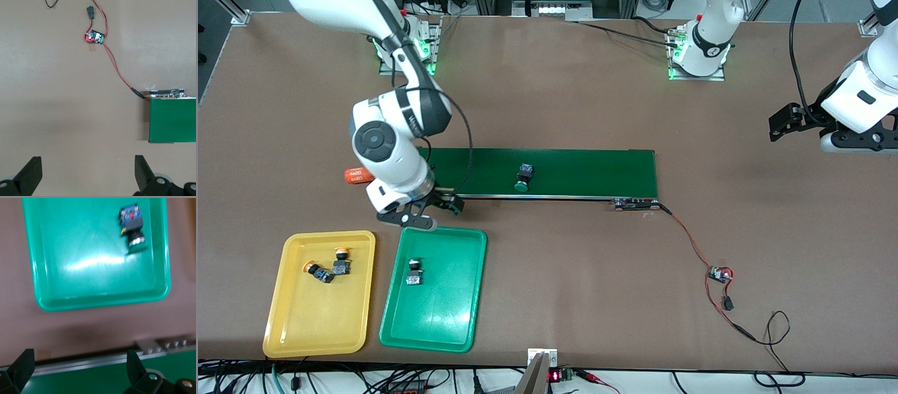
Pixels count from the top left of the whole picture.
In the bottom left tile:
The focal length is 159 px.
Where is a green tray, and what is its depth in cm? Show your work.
Position in the image: (100, 301)
Edge pixels: (29, 255), (168, 247)
Apparent size = sqrt((168 - 29)^2 + (255 - 247)^2) = 139 px
Physical size: about 25.3 cm
Distance from the camera = focal length * physical size / apparent size = 159 * 25.3 / 139 = 28.9 cm
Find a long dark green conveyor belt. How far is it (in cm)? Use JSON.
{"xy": [103, 377], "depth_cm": 25.9}
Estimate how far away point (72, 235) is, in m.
0.30
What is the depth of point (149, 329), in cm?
32.0
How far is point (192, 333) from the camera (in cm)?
32.0
